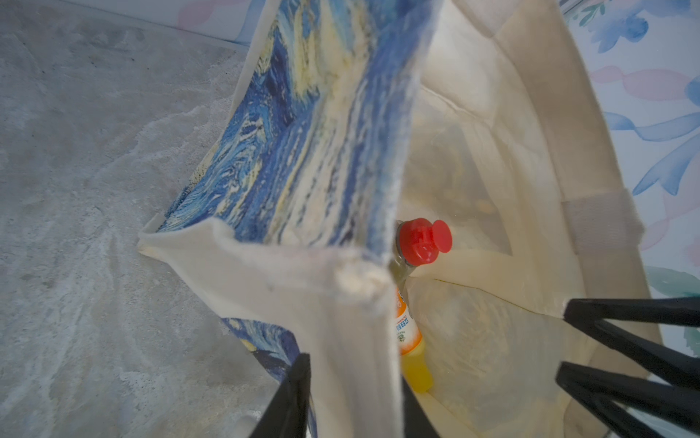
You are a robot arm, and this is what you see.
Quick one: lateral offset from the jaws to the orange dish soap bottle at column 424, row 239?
right by 5.0 centimetres
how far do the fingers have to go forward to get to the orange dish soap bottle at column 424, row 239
approx. 7.2 centimetres
